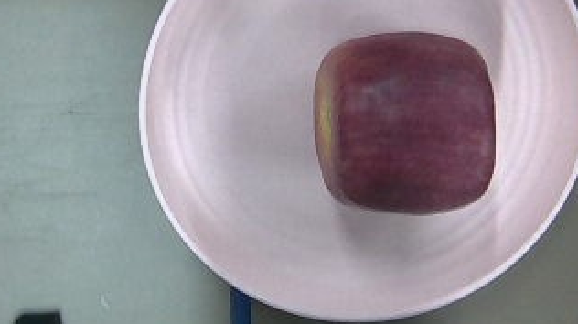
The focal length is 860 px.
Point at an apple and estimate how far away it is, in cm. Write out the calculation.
Location: (403, 101)
Edges: (404, 32), (404, 213)
Size in the image = 213 - 32 = 181 px
Physical size ≈ 7.1 cm
Distance from the camera = focal length * physical size / size in the image = 860 * 7.1 / 181 = 33.7 cm
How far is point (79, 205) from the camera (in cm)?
40.8
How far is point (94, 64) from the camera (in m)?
0.390
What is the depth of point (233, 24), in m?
0.380
